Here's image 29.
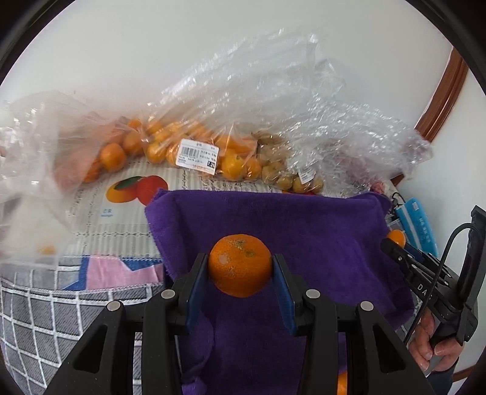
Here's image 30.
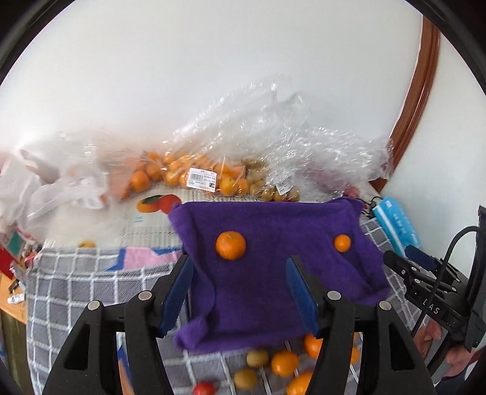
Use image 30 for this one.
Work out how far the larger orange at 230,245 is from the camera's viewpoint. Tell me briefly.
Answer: Estimated at 9.7 inches.
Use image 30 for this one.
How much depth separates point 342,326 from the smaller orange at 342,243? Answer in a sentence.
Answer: I'd say 9.5 inches.
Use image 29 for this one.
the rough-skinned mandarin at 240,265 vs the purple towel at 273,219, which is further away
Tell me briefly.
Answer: Probably the purple towel.
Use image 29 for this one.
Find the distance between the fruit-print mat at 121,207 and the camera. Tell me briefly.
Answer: Roughly 7.5 inches from the viewpoint.
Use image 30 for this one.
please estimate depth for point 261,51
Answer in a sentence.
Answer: I'd estimate 10.3 inches.
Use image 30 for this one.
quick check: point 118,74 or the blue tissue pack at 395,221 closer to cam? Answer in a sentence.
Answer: Point 118,74 is in front.
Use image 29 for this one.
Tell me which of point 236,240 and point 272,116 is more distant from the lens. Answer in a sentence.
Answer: Point 272,116, it's more distant.
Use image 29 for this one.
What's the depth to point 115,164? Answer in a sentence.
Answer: It's roughly 8.2 inches from the lens.
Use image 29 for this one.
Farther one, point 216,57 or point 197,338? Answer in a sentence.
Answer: Point 216,57 is further away.
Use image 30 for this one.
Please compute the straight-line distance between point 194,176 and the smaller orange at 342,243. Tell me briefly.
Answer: approx 11.6 inches
